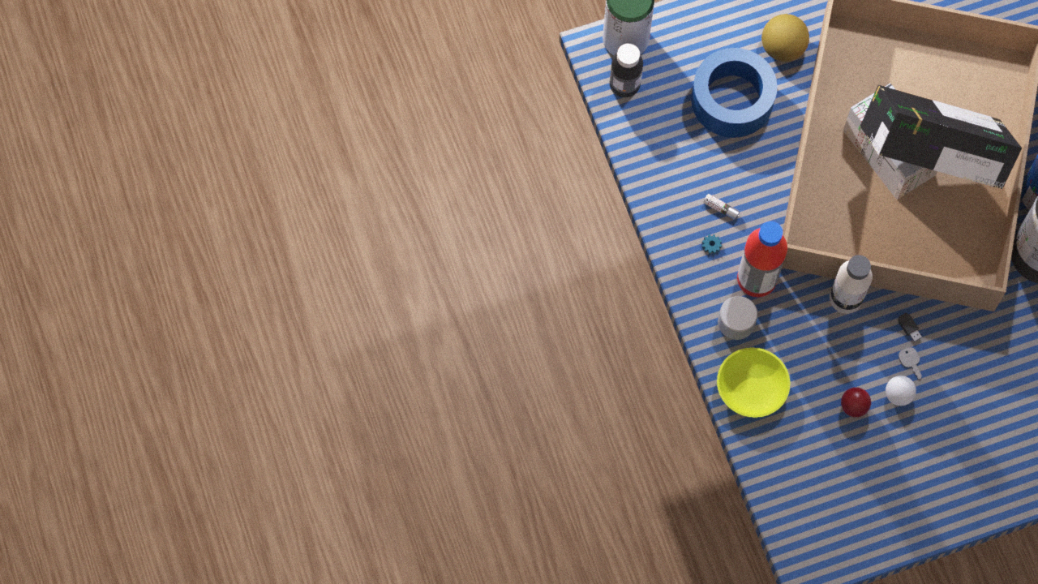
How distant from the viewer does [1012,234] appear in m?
3.064

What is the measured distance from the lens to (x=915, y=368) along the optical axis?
10.081 ft

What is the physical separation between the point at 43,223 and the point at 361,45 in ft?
2.097

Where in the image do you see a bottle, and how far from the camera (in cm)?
(762, 259), 299.2 cm

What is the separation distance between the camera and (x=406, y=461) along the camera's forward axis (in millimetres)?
3811

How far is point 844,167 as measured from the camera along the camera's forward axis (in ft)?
10.413

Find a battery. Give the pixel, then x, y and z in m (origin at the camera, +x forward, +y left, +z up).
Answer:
(721, 207), at (3.140, -0.277, 0.116)

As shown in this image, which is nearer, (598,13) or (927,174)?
(927,174)

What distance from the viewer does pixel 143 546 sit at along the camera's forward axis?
375.7cm

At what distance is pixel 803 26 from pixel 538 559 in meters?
1.051

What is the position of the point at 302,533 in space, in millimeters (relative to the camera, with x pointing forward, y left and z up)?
(3767, 355, -396)

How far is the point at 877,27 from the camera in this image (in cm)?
325.0

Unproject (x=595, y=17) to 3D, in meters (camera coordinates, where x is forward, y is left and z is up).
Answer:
(4.102, -0.137, 0.491)

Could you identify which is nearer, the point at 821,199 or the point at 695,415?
the point at 821,199

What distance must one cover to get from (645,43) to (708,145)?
169 millimetres

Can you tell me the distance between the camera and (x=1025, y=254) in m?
3.073

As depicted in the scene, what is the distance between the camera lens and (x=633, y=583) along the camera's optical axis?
147.36 inches

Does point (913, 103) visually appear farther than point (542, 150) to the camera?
No

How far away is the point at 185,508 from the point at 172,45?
2.790 feet
